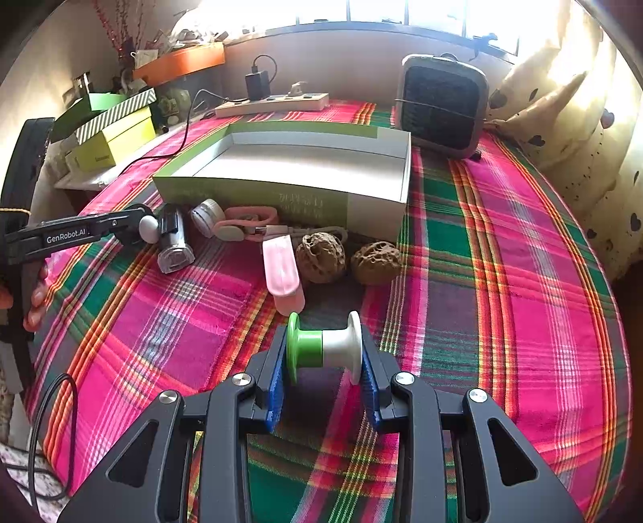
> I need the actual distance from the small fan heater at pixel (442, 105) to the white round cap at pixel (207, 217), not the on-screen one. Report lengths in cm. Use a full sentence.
The distance of the small fan heater at pixel (442, 105) from the white round cap at pixel (207, 217) is about 28.1 cm.
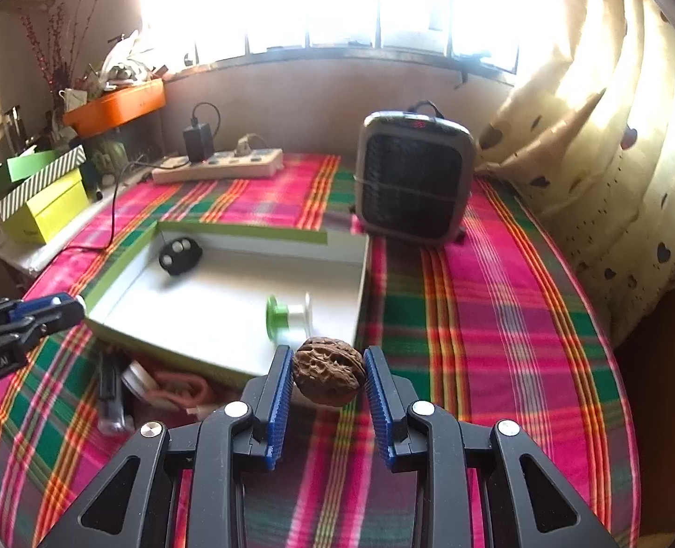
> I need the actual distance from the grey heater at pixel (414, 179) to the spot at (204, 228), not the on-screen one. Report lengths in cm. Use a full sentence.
The distance of the grey heater at pixel (414, 179) from the spot at (204, 228) is about 21.2 cm.
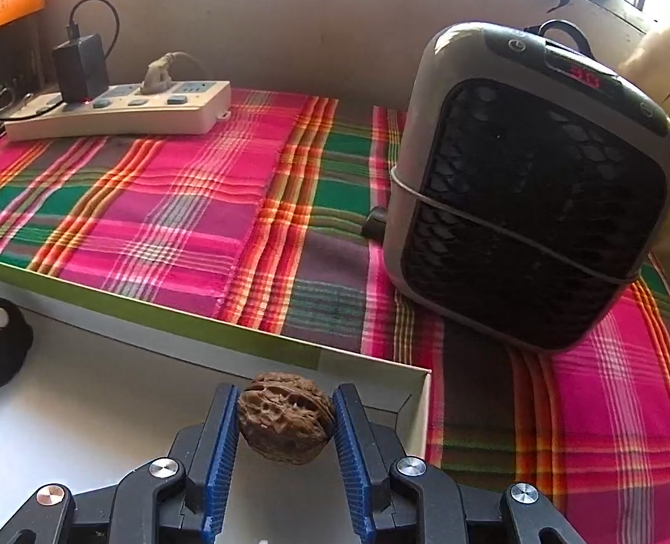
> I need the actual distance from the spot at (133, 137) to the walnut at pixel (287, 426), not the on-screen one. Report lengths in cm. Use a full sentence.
The distance of the spot at (133, 137) from the walnut at pixel (287, 426) is about 29.0 cm.
